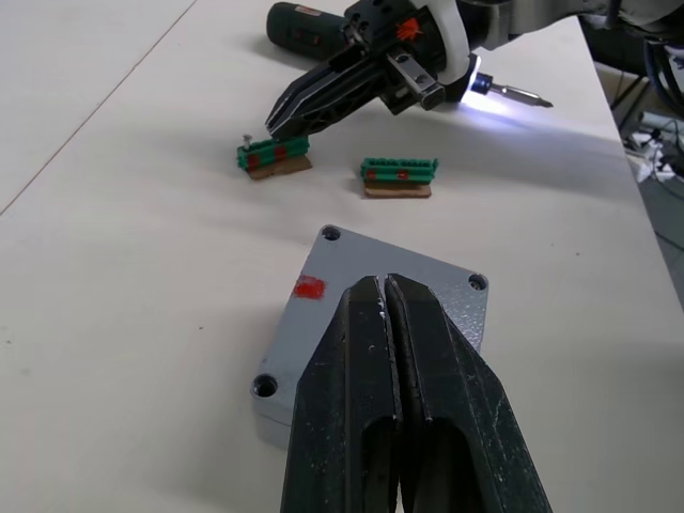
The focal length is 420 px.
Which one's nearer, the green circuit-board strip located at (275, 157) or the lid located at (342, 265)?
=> lid
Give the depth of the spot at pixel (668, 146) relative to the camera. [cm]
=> 129.9
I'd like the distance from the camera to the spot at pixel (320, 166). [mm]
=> 256
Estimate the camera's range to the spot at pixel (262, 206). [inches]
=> 9.2
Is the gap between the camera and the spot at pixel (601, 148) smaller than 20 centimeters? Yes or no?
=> No.
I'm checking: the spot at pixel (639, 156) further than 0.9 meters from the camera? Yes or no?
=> Yes.
